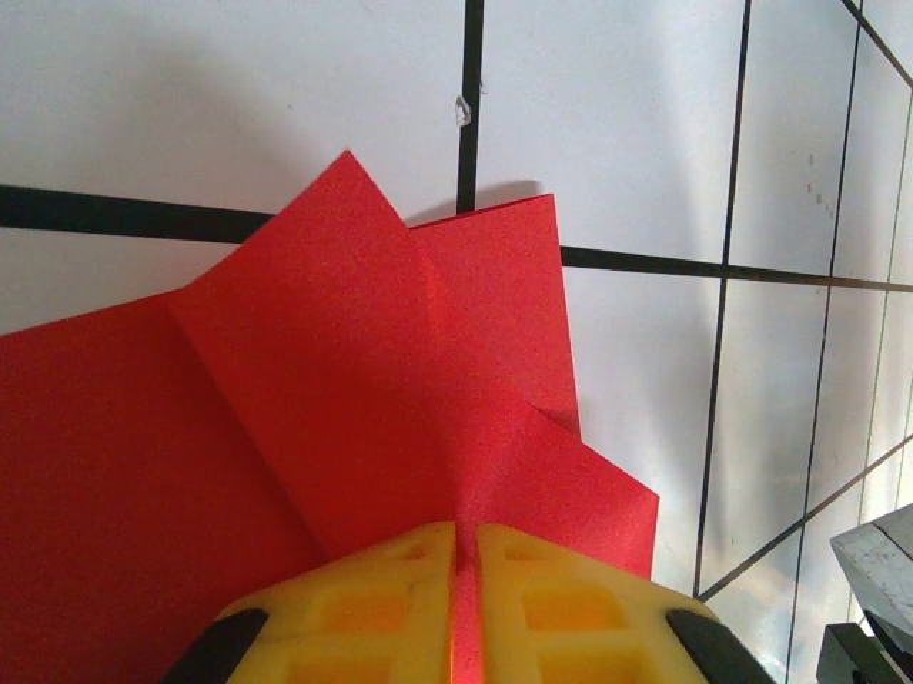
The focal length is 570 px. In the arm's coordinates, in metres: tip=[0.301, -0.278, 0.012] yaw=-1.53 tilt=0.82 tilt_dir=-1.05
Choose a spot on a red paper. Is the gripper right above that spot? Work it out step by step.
Red paper: pixel (318, 405)
Going straight down, the gripper lands at: (446, 542)
Offset right in the image: about -0.025 m
Offset up in the image: about 0.028 m
Image right, in the arm's axes = (cos(yaw), sin(yaw)) = (cos(-1.53), sin(-1.53)) = (0.041, -0.999)
Image up, in the arm's axes = (-sin(yaw), cos(yaw)) = (0.999, 0.041)
Move = offset right * image right + offset up * image up = -0.025 * (0.041, -0.999) + 0.028 * (0.999, 0.041) = (0.027, 0.026) m
Target = tip + move = (0.301, -0.278) + (0.027, 0.026) = (0.328, -0.252) m
Length of the move = sqrt(0.027^2 + 0.026^2) = 0.037 m
Lined up (within 0.02 m)? 0.037 >= 0.02, so no
